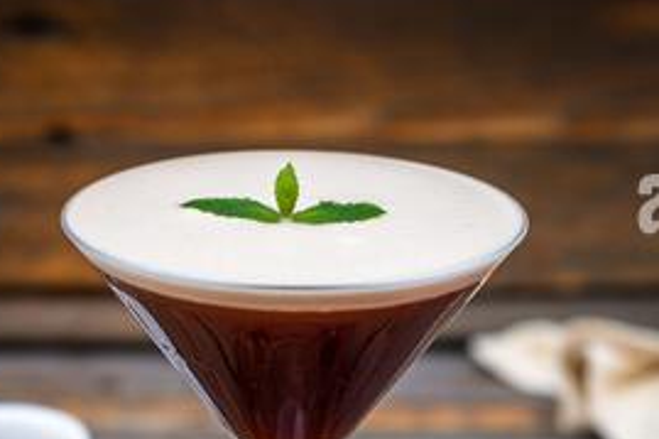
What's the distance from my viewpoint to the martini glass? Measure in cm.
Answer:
72.8
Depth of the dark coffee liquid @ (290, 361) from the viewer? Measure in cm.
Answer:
70.0
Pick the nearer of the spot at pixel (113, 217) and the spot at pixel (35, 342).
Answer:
spot at pixel (113, 217)
